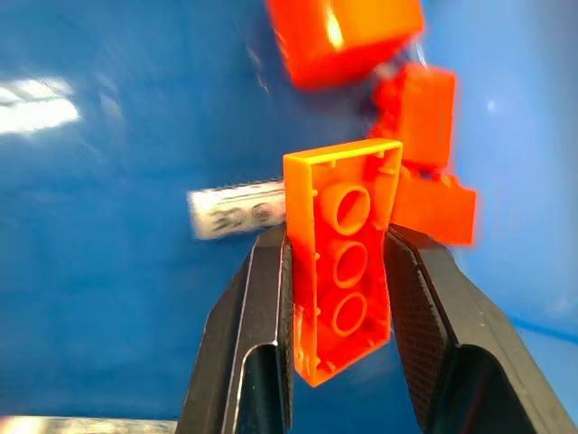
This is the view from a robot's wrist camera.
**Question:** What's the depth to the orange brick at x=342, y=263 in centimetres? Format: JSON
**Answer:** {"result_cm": 9.4}

